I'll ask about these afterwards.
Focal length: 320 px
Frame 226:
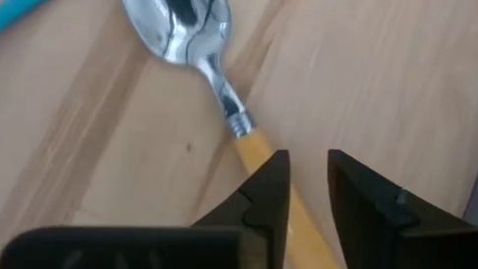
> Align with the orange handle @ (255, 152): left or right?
Left.
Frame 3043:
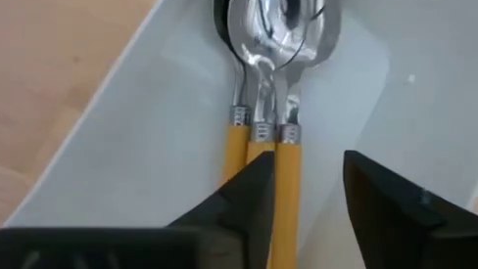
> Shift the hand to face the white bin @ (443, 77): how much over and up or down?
Right 7.1 cm, then up 1.4 cm.
